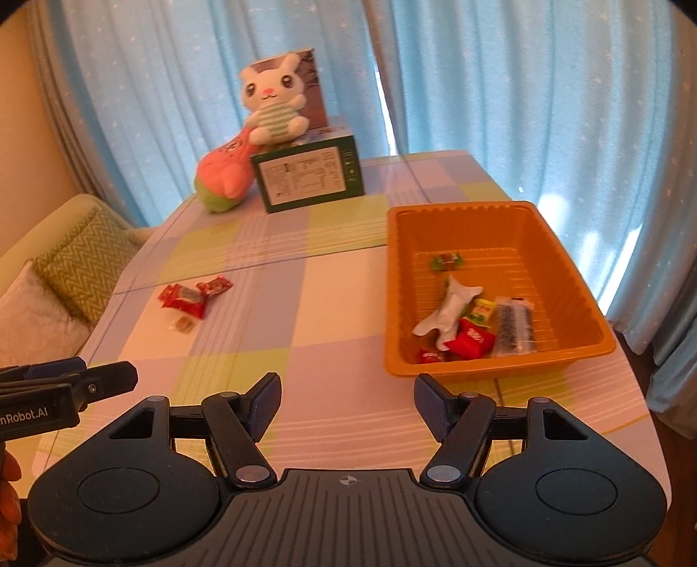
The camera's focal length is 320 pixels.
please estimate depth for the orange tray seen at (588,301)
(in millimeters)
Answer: About 262 millimeters
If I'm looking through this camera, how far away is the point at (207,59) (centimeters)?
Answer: About 72.5 centimeters
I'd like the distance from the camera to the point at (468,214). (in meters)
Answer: About 0.426 meters
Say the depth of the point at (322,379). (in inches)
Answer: About 13.5 inches
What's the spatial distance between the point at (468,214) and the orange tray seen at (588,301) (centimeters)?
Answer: About 21.5 centimeters
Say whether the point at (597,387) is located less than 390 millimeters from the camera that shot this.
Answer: Yep
